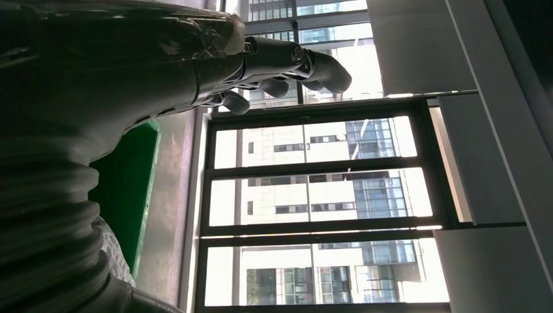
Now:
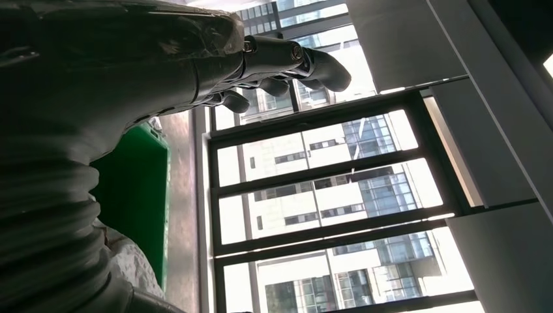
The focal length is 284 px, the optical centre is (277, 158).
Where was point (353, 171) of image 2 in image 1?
[349, 171]
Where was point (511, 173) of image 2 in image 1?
[505, 193]
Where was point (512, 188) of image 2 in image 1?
[503, 208]
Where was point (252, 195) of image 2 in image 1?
[245, 181]
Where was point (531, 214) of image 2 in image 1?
[518, 238]
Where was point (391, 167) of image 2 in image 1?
[388, 171]
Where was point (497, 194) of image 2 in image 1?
[487, 213]
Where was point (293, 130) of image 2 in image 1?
[295, 122]
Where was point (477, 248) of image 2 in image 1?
[458, 263]
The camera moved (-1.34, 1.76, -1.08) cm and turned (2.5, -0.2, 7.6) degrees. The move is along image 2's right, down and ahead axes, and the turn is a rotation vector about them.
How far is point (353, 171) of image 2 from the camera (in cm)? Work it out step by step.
Same point in image 1: (349, 171)
Lens distortion: small
Without the rotation = (349, 171) rotated by (-2.5, 0.2, -7.6) degrees = (352, 174)
Shift in y = 174 - 171 = 3 px, too small to triangulate
Depth by eye ~ 263.9 cm
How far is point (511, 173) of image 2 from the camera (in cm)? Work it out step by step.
Same point in image 1: (505, 193)
Lens distortion: small
Without the rotation = (505, 193) rotated by (-2.5, 0.2, -7.6) degrees = (511, 175)
Shift in y = 175 - 173 = 2 px, too small to triangulate
Depth by eye ~ 201.4 cm
